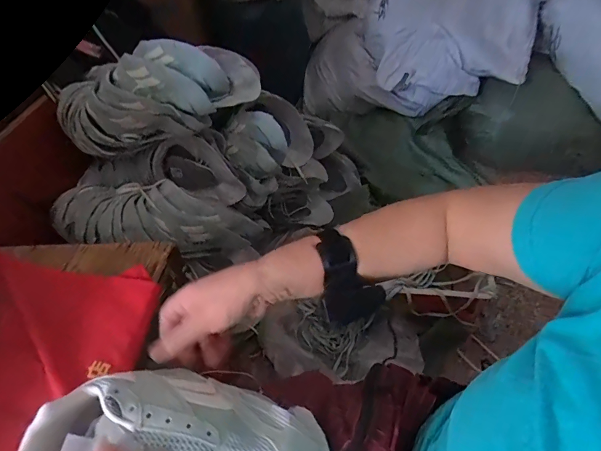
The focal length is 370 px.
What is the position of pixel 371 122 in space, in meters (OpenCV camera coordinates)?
(0.241, -0.352, 1.272)

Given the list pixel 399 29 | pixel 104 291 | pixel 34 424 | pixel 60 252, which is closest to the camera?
pixel 34 424

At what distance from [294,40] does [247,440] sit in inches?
51.04

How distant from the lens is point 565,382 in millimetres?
206

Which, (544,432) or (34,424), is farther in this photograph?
(34,424)

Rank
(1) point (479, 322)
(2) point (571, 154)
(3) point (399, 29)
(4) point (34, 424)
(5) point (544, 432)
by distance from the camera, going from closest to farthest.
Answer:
(5) point (544, 432)
(4) point (34, 424)
(1) point (479, 322)
(3) point (399, 29)
(2) point (571, 154)

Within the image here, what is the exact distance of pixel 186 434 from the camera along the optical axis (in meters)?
0.294

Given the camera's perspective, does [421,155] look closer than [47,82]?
No

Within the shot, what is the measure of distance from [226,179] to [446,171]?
0.757 m

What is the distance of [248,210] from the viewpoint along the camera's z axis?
3.005 ft

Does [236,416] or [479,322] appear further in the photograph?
[479,322]

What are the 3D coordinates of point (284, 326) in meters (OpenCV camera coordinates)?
(-0.035, 0.228, 0.840)

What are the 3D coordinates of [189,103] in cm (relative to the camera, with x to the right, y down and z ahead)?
(-20.5, -22.4, 68.7)

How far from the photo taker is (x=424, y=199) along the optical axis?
396mm

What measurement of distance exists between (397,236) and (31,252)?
535mm

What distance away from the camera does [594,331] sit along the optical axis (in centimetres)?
20.8

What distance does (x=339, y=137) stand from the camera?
1036 millimetres

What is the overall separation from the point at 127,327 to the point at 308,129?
66.3 cm

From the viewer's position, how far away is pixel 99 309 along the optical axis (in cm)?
47.2

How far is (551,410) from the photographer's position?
20.4 centimetres

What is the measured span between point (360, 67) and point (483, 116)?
40.7cm

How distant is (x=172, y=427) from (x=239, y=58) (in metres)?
0.723

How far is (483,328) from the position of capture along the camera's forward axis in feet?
2.740
